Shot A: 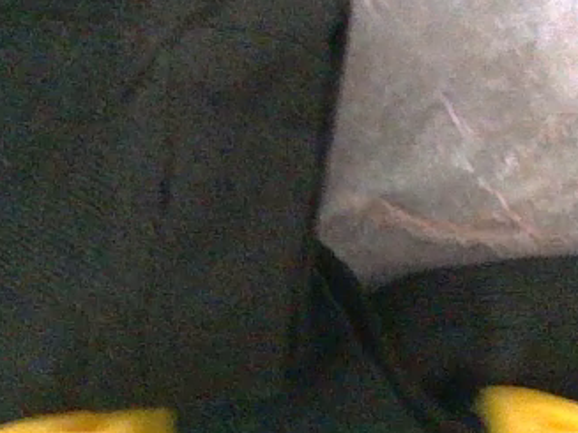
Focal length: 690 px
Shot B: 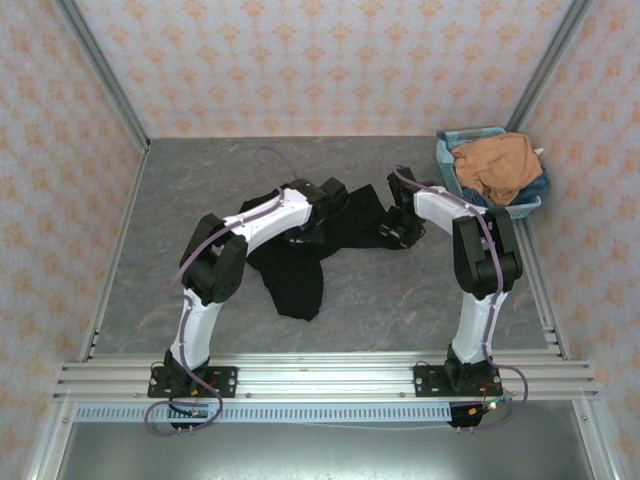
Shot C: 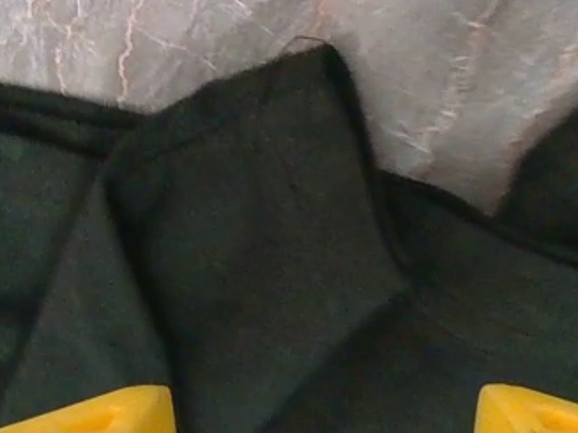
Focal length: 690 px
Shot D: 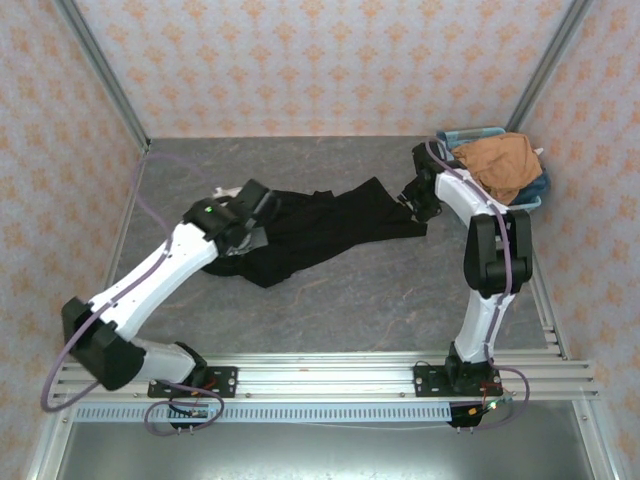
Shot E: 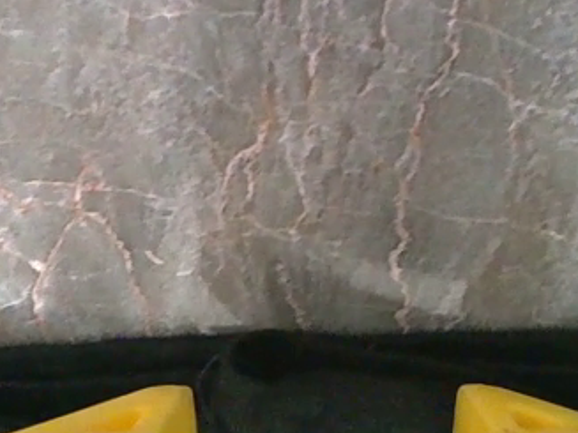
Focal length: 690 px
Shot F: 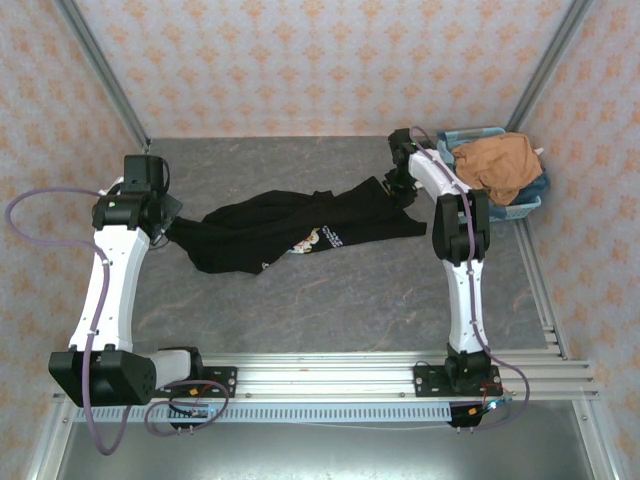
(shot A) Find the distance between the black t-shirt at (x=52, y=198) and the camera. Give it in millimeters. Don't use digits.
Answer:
Eighty millimetres.
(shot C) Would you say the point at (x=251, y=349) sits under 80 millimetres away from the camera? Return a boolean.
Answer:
False
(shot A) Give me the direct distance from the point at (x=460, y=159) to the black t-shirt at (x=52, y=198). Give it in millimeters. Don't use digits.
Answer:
Forty-eight millimetres.
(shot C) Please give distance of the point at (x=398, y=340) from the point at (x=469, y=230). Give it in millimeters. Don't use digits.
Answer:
Twenty-nine millimetres.
